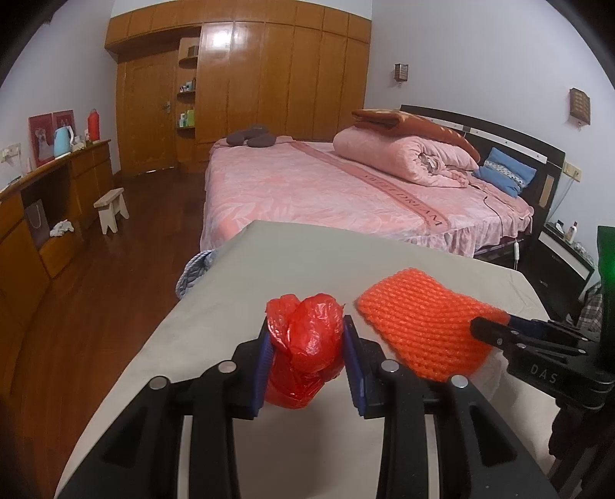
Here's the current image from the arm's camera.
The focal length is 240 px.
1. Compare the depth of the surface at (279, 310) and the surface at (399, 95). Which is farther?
the surface at (399, 95)
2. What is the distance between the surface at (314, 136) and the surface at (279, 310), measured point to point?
about 3.3 m
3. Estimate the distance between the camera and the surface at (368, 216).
about 0.6 m
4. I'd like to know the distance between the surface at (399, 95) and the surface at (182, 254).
about 2.8 m
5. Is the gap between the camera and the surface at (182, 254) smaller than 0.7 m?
no
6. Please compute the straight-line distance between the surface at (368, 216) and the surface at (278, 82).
about 2.7 m
